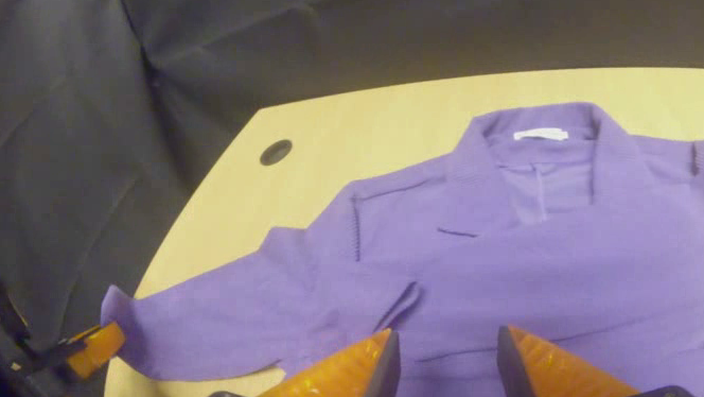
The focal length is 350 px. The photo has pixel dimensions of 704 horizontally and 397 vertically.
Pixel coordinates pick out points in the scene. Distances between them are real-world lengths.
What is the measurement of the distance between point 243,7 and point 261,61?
0.119 m

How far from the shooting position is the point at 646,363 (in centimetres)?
12.4

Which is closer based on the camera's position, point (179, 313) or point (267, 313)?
point (267, 313)

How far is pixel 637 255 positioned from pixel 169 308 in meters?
0.475

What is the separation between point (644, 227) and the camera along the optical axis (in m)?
0.181

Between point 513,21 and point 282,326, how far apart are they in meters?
0.469

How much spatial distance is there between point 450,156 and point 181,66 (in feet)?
2.101

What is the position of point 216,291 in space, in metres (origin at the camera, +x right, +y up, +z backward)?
(-0.156, -0.115, -0.349)

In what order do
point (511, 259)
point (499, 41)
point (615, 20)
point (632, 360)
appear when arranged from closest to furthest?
point (632, 360) < point (511, 259) < point (615, 20) < point (499, 41)

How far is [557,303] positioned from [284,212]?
1.030 ft

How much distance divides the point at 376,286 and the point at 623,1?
17.86 inches

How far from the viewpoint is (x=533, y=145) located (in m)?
0.298

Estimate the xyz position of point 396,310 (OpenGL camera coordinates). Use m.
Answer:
(0.027, -0.088, -0.224)

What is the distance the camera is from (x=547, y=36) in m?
0.339

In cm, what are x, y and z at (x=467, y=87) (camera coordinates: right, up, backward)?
(15.4, 17.5, -42.9)

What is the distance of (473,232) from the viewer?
0.264 metres

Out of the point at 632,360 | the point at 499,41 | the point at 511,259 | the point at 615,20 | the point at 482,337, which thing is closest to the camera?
the point at 632,360

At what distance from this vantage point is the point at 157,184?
825 mm

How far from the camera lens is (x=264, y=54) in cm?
54.6

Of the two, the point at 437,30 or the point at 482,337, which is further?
the point at 437,30

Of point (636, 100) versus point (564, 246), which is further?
point (636, 100)

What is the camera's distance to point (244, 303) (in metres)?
0.322

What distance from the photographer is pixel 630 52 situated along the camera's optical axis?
295 millimetres
